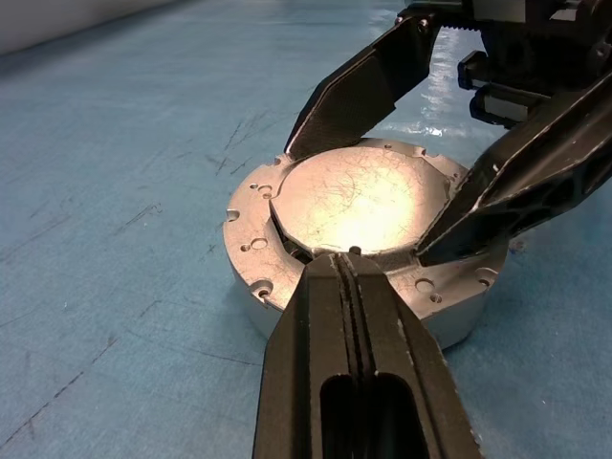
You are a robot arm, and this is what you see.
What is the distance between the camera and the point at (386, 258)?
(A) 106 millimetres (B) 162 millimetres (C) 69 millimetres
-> A
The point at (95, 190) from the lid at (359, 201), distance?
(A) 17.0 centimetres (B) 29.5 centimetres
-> A
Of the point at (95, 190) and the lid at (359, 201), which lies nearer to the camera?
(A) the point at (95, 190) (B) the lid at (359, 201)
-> B
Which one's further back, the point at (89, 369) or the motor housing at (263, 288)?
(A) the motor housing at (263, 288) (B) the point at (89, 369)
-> B
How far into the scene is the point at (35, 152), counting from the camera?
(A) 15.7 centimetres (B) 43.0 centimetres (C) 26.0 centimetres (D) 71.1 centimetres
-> C
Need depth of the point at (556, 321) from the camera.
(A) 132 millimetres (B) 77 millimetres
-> A
